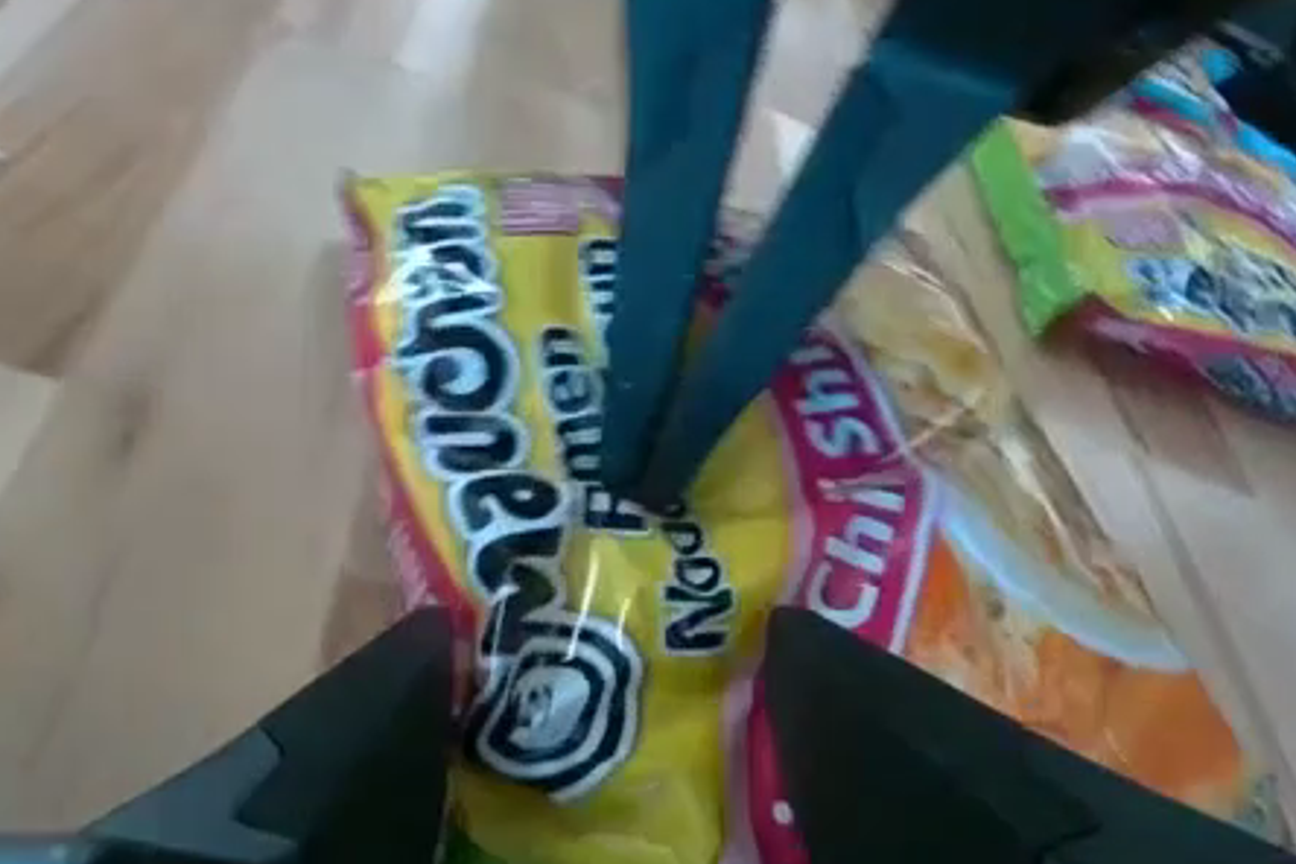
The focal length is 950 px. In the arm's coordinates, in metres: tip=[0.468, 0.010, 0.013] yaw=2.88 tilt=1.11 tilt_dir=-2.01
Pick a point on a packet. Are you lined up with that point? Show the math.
Packet: at (561, 684)
Where the gripper would land if lowered straight down: (625, 654)
Gap right in the picture ≈ -0.009 m
Gap up in the picture ≈ -0.008 m
Picture right, in the arm's axes = (cos(yaw), sin(yaw)) = (cos(2.88), sin(2.88)) = (-0.966, 0.259)
Picture up, in the arm's axes = (-sin(yaw), cos(yaw)) = (-0.259, -0.966)
Move = gap right * picture right + gap up * picture up = -0.009 * (-0.966, 0.259) + (-0.008) * (-0.259, -0.966) = (0.011, 0.005) m
New position = tip + move = (0.468, 0.010) + (0.011, 0.005) = (0.479, 0.015) m
Length of the move = sqrt(0.011^2 + 0.005^2) = 0.012 m
Lined up (within 0.02 m)? 0.012 < 0.02, so yes
